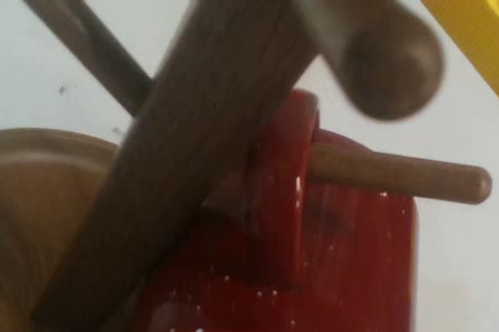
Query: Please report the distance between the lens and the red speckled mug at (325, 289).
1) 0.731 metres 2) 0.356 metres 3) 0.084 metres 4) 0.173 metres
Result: 4
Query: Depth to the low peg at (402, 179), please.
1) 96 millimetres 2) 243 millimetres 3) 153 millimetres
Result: 3
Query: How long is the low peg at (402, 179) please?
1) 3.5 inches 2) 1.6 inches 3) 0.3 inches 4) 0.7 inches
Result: 2
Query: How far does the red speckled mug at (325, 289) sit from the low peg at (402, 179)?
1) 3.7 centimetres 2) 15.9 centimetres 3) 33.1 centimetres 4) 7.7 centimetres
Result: 1
